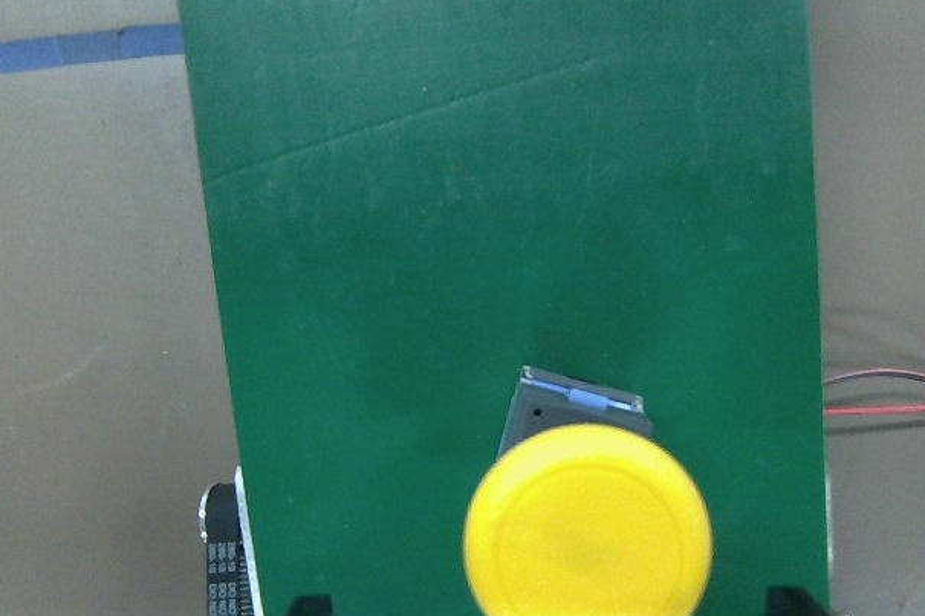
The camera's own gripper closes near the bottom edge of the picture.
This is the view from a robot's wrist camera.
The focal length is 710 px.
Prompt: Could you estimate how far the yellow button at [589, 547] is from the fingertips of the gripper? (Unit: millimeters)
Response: I'd put it at 35 millimeters.

